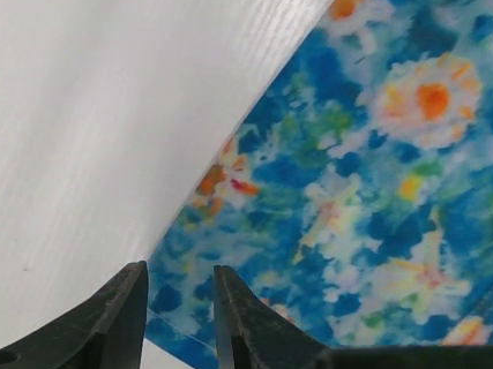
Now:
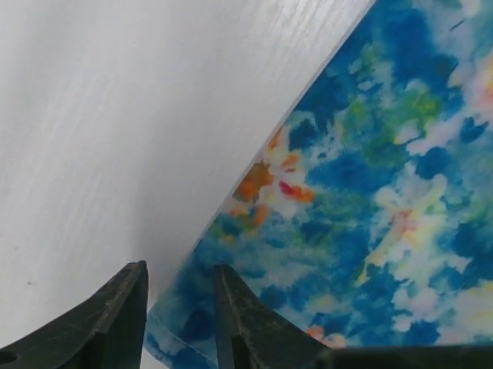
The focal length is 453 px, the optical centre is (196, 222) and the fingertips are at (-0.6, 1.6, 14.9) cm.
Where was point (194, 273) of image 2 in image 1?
[163, 255]
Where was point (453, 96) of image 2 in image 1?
[360, 113]
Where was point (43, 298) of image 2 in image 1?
[37, 282]
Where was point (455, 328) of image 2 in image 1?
[372, 297]
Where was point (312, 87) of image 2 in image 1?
[255, 106]
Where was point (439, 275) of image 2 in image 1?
[358, 254]
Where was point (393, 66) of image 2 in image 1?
[314, 89]
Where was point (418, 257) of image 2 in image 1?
[341, 240]
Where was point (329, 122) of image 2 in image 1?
[268, 132]
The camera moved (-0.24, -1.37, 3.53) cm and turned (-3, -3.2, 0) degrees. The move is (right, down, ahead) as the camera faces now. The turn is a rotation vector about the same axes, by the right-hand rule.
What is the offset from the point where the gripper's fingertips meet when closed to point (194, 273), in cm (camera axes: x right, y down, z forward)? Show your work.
Same point in image 1: (163, 255)
Lens distortion: small
With the camera's turn undone = (163, 255) rotated by (3, 3.2, 0) degrees = (188, 231)
Parallax in y = 231 - 273 = -42 px
Pixels from centre = 231 - 222 = 9 px
Depth = (focal length * move down - pixels from centre * move ahead) / parallax = (453 * (-1.37) - 9 * 3.53) / (-42) = (-620.61 - 31.77) / (-42) = -652.38 / (-42) = 15.5 cm
Right of the camera = (x - centre x) * depth / focal length = (194 - 196) * 15.5 / 453 = -0.1 cm
Down from the camera = (y - centre y) * depth / focal length = (273 - 222) * 15.5 / 453 = 1.7 cm
From the fingertips = (right, down, depth) - fingertips = (-0.1, 1.7, 15.5) - (-0.6, 1.6, 14.9) = (0.5, 0.1, 0.6) cm
Is that point where the fingertips would close? yes
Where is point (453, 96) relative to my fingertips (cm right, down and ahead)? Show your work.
Same point in image 1: (360, 113)
Lens distortion: small
With the camera's turn undone = (360, 113) rotated by (3, 3.2, 0) degrees = (392, 85)
Parallax in x = 392 - 453 = -61 px
Pixels from centre = 392 - 196 = 196 px
Depth = (focal length * move right - pixels from centre * move ahead) / parallax = (453 * (-0.24) - 196 * 3.53) / (-61) = (-108.72 - 691.88) / (-61) = -800.6 / (-61) = 13.1 cm
Right of the camera = (x - centre x) * depth / focal length = (453 - 196) * 13.1 / 453 = 7.4 cm
Down from the camera = (y - centre y) * depth / focal length = (96 - 222) * 13.1 / 453 = -3.6 cm
From the fingertips = (right, down, depth) - fingertips = (7.4, -3.6, 13.1) - (-0.6, 1.6, 14.9) = (8.0, -5.2, -1.8) cm
Is that point where the fingertips would close? no
